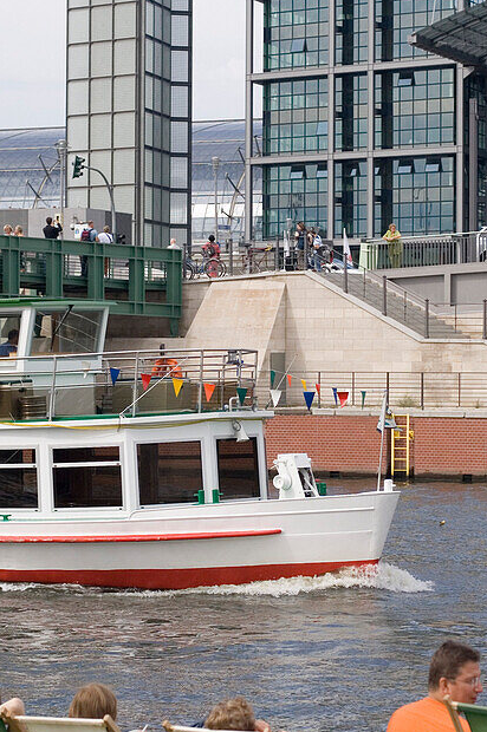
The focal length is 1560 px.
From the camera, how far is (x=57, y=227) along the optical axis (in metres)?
60.8

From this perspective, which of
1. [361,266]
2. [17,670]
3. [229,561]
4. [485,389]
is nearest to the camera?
[17,670]

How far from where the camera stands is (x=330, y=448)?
49645mm

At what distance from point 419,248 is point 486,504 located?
24952 mm

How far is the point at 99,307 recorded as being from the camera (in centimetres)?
2753

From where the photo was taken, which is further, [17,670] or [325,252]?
[325,252]

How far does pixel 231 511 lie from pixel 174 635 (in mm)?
3264

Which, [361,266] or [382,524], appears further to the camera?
[361,266]

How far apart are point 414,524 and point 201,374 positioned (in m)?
11.9

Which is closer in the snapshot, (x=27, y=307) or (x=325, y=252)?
(x=27, y=307)

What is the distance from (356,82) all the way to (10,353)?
5549cm

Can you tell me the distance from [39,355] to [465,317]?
116ft

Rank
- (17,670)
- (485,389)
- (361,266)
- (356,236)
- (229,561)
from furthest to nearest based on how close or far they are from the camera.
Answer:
(356,236) → (361,266) → (485,389) → (229,561) → (17,670)

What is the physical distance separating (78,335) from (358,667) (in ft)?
33.2

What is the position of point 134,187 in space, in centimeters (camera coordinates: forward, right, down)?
(6864, -481, -787)

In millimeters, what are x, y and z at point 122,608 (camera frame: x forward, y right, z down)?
(23954, -1845, 3697)

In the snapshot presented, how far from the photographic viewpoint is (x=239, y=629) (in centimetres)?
2197

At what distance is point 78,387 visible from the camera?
1015 inches

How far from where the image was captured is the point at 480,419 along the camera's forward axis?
47282 millimetres

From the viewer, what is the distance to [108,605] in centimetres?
2422

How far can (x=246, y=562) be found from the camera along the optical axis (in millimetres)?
24583

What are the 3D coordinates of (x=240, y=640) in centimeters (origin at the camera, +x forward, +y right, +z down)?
(2119, -4, 370)

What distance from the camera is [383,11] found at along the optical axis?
78484mm
